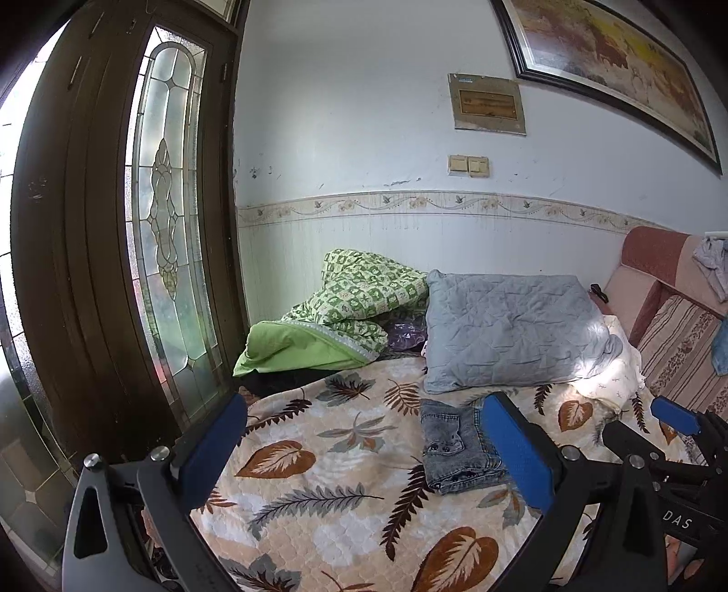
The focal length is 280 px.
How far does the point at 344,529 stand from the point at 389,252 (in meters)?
1.013

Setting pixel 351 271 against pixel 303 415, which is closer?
pixel 303 415

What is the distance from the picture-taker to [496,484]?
0.417 m

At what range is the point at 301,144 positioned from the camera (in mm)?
1074

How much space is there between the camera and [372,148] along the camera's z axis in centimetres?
103.0

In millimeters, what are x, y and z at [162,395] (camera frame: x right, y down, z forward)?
(-710, 291, 771)

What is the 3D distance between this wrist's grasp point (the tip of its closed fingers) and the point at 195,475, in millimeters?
85

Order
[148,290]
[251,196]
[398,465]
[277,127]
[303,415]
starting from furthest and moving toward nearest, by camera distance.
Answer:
[251,196]
[277,127]
[148,290]
[303,415]
[398,465]

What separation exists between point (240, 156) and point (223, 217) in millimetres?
352

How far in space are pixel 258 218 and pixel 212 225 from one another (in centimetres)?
26.1

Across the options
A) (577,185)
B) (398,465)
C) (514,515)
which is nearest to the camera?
(514,515)

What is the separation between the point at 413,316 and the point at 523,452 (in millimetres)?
951

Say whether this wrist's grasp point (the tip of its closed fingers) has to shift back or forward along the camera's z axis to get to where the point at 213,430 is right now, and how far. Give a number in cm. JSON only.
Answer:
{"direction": "back", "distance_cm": 5.0}

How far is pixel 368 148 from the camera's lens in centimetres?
103.3

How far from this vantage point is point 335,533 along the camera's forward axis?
34.9 centimetres

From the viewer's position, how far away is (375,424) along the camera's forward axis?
0.625 metres

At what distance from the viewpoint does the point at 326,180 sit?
43.77 inches

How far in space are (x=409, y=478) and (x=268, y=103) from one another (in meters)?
1.536

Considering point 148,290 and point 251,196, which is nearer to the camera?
point 148,290

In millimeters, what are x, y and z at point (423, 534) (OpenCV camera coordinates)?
(98, 354, 338)

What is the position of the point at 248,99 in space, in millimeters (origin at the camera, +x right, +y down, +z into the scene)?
(-571, -1066, 999)

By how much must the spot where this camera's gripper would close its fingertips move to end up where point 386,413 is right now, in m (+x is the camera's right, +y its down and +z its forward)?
(0.060, 0.212, 0.528)

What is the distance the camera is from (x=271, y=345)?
744 millimetres

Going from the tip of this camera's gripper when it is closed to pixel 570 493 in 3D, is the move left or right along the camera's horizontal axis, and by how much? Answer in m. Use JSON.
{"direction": "right", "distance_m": 0.056}

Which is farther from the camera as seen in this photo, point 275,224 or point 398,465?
point 275,224

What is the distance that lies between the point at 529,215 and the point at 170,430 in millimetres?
1656

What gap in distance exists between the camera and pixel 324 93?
38.02 inches
